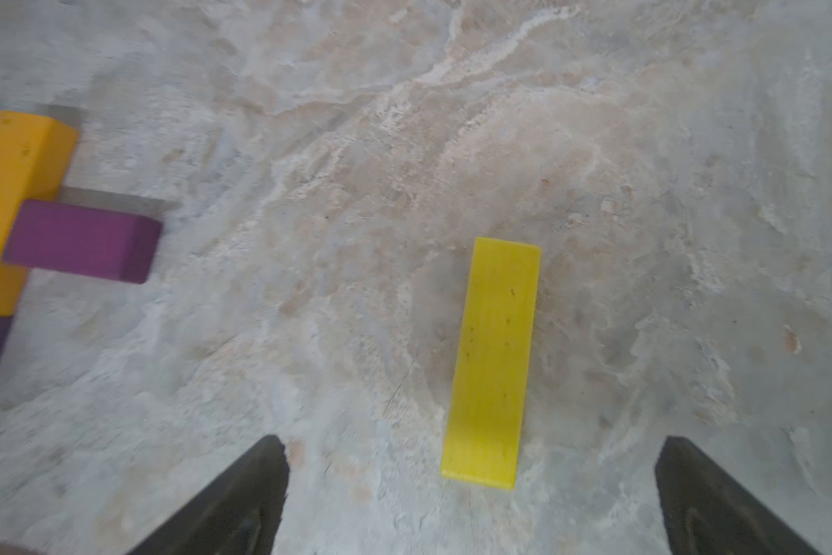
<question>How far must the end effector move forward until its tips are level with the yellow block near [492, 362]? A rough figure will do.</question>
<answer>0.05m more.</answer>
